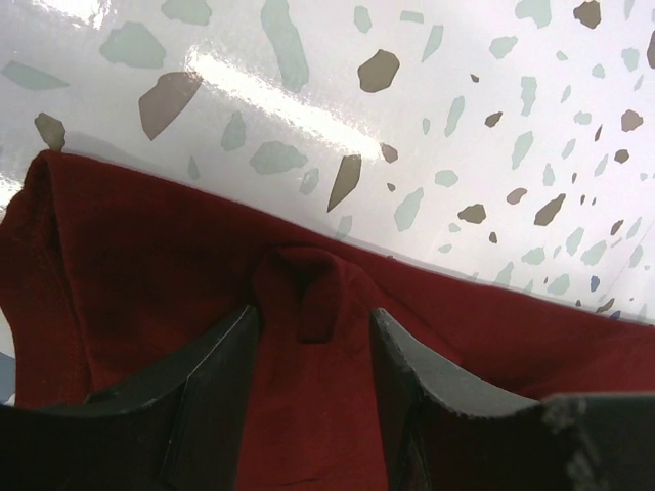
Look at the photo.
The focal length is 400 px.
Q: distance between the spot at (580, 74) and the spot at (444, 135) in cm? Reply in plain English.
Roughly 8.6 cm in a straight line.
Q: distance between the spot at (76, 153) and the spot at (321, 145) in cm? Reply in plain English.
Roughly 8.5 cm in a straight line.
Q: distance between the spot at (560, 40) and the spot at (373, 126) in cm? Reply in plain English.
Roughly 10.5 cm in a straight line.
Out of the spot at (373, 126) and the spot at (76, 153), which one is the farther away? Reply in plain English.
That's the spot at (373, 126).
How far is the spot at (321, 145) from where the picture was taken in cm? Reply in plain English.
Maybe 15.9 cm.
Camera-wise, the spot at (560, 40) or the spot at (254, 187), which is closer? Reply in plain English.
The spot at (254, 187) sits closer.
